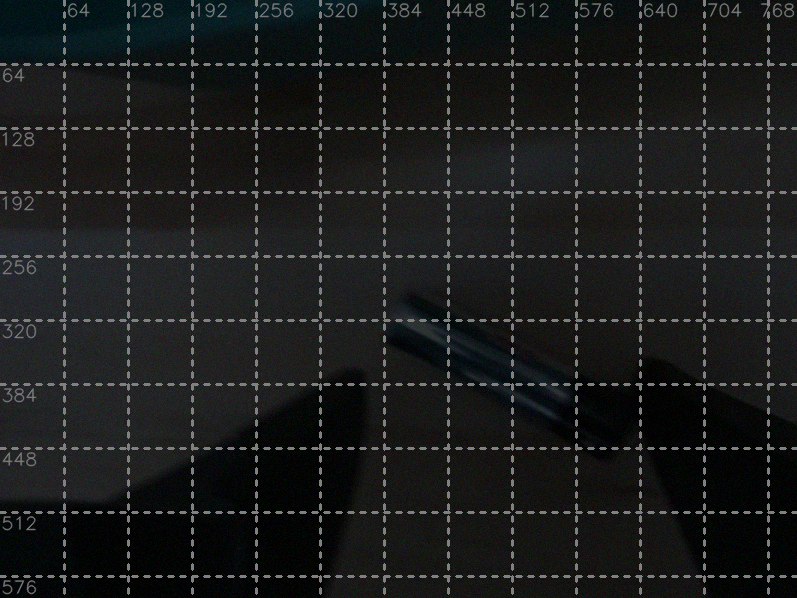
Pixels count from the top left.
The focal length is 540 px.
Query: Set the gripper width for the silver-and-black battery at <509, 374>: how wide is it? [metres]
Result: 0.013 metres
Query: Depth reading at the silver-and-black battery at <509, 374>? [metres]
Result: 0.100 metres
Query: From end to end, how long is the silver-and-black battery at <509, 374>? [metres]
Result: 0.049 metres
